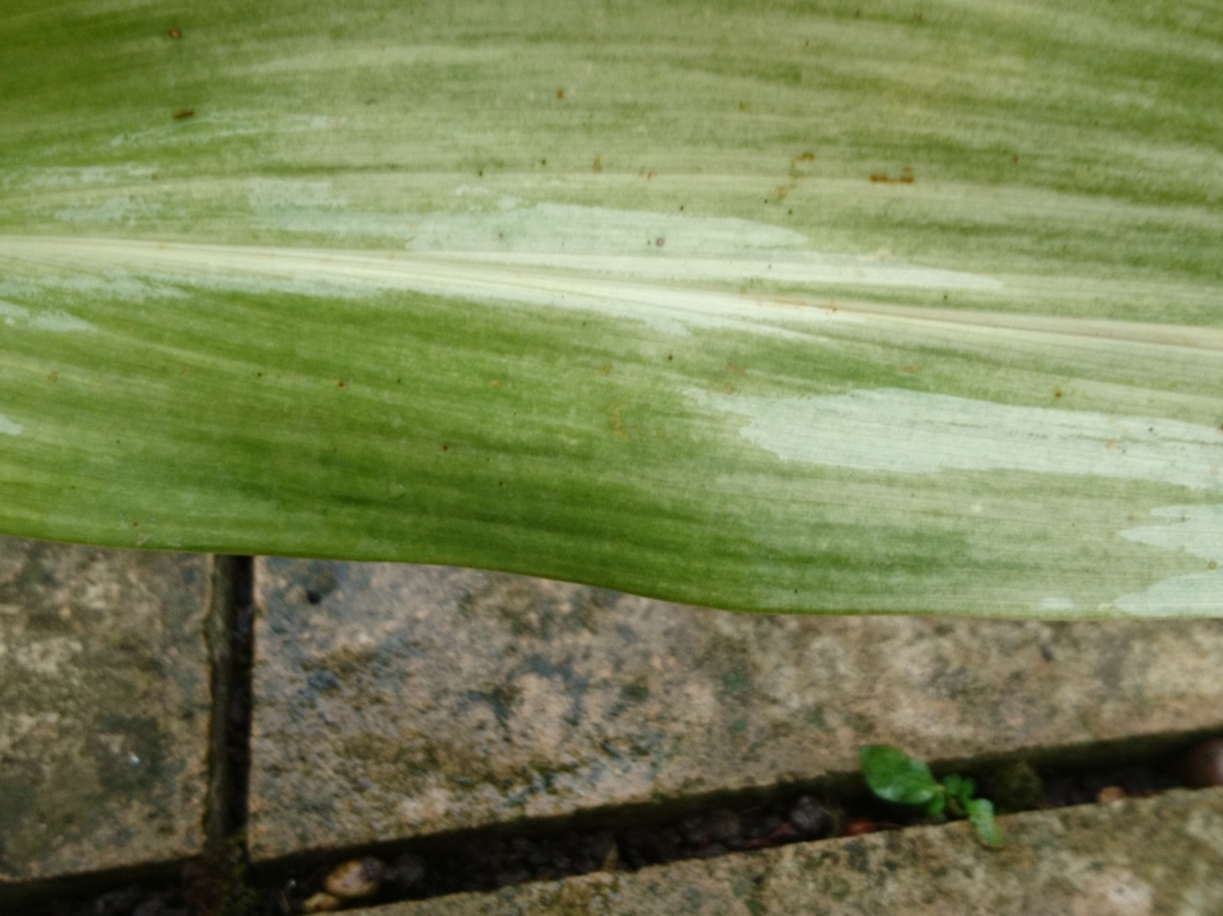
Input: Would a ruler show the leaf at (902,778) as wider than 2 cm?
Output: No
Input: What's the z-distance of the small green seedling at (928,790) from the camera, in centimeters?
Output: 26.5 cm
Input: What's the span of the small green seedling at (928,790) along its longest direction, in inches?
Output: 1.1 in
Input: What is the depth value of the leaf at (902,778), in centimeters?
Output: 26.6 cm
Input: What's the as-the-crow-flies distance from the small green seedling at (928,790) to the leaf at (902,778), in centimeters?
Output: 0.5 cm
